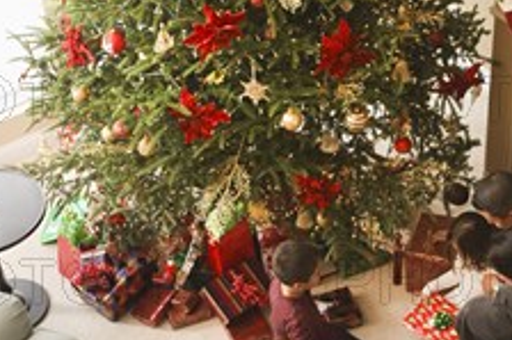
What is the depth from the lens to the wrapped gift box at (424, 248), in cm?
457.0
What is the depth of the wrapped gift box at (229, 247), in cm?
453.1
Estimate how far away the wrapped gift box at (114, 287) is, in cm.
452.7
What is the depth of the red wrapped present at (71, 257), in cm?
466.8
